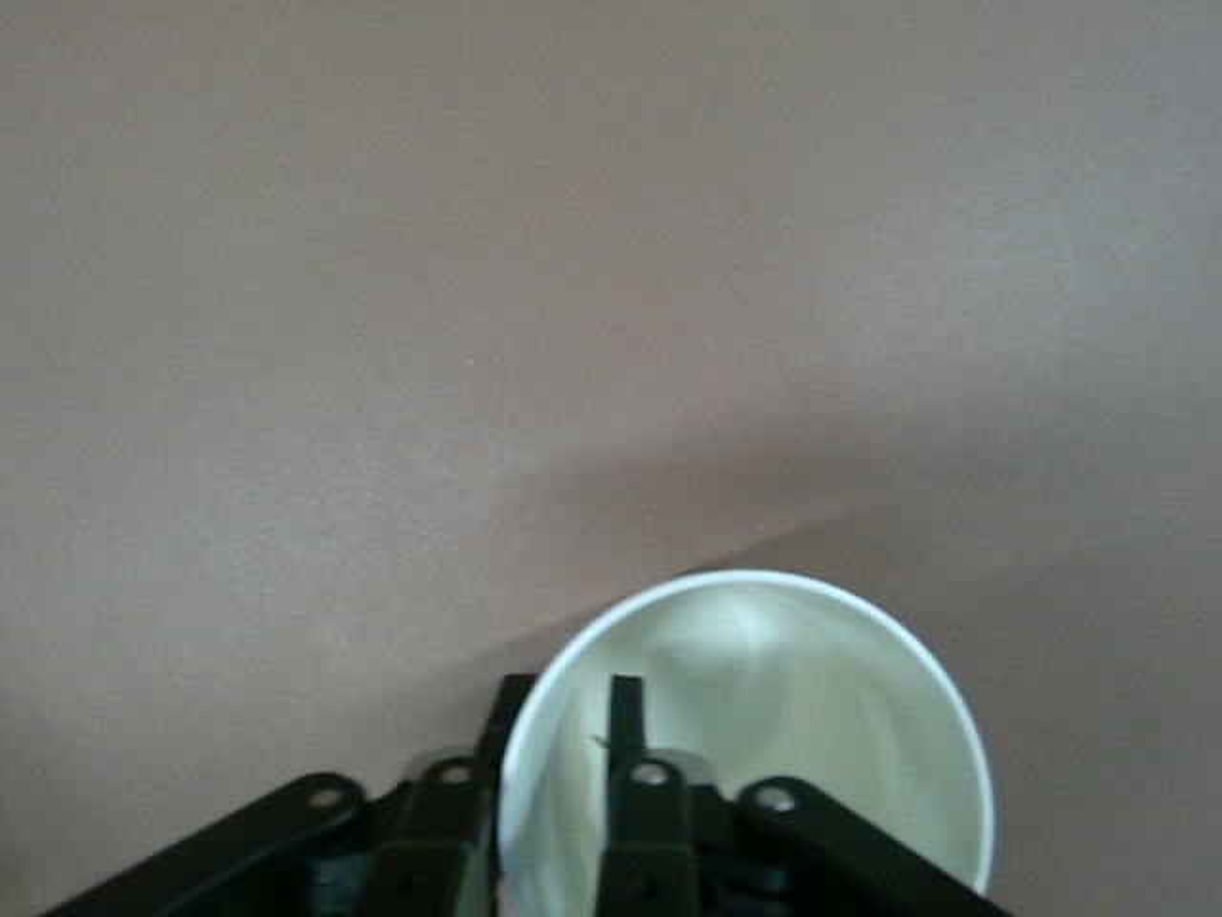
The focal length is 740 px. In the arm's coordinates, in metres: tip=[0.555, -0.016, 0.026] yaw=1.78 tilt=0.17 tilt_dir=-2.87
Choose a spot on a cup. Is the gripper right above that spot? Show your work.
Cup: pixel (764, 736)
Going straight down, the gripper lands at: (570, 746)
Gap right in the image ~ 0.046 m
Gap up in the image ~ -0.004 m
Image right, in the arm's axes = (cos(yaw), sin(yaw)) = (cos(1.78), sin(1.78)) = (-0.208, 0.978)
Image up, in the arm's axes = (-sin(yaw), cos(yaw)) = (-0.978, -0.208)
Move = gap right * image right + gap up * image up = 0.046 * (-0.208, 0.978) + (-0.004) * (-0.978, -0.208) = (-0.006, 0.046) m
New position = tip + move = (0.555, -0.016) + (-0.006, 0.046) = (0.549, 0.030) m
Distance to move = sqrt((-0.006)**2 + 0.046**2) = 0.046 m
Lined up (within 0.02 m)? 0.046 >= 0.02, so no
